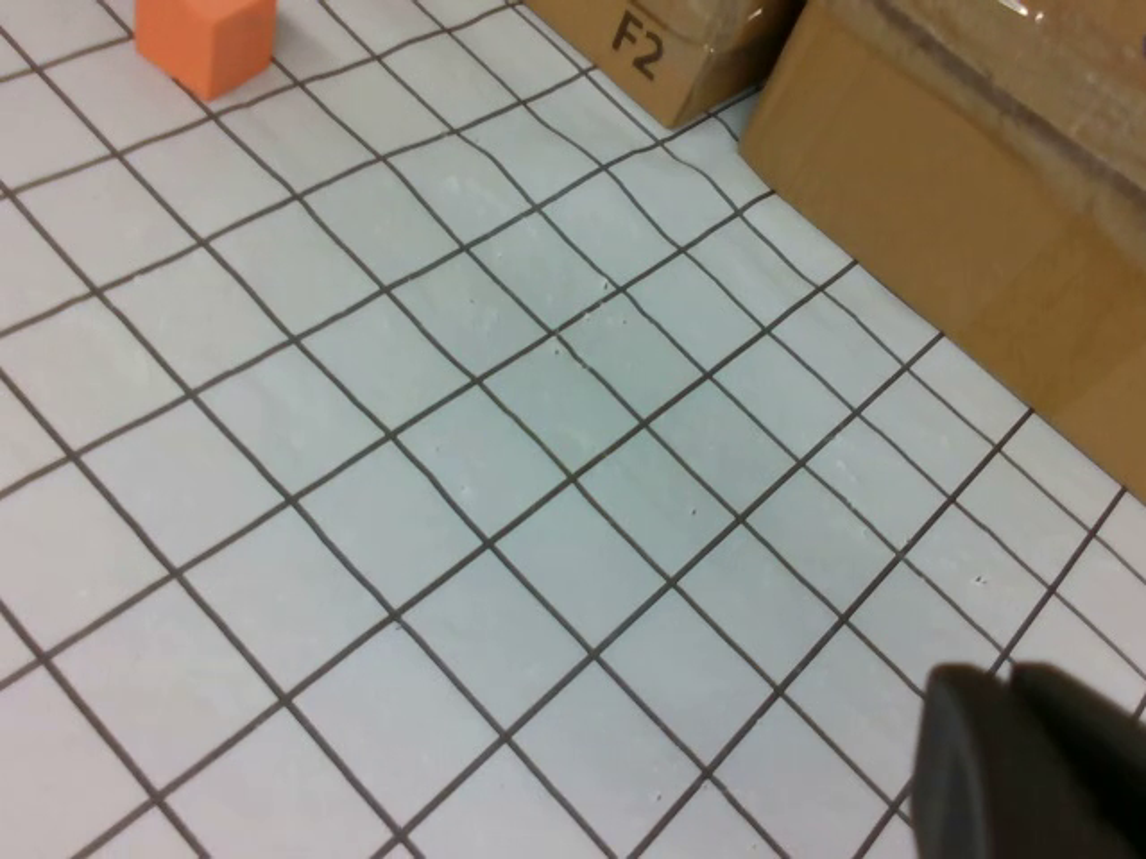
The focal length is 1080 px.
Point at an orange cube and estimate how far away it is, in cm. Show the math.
Pixel: (212, 45)
Endpoints: (138, 50), (271, 50)
Size in the image = 271 − 138 = 133 px
Physical size ≈ 4.7 cm
Depth = focal length × physical size ÷ size in the image = 1080 × 4.7 ÷ 133 = 38.2 cm
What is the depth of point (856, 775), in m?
0.343
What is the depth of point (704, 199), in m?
0.467
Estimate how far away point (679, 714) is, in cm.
33.6
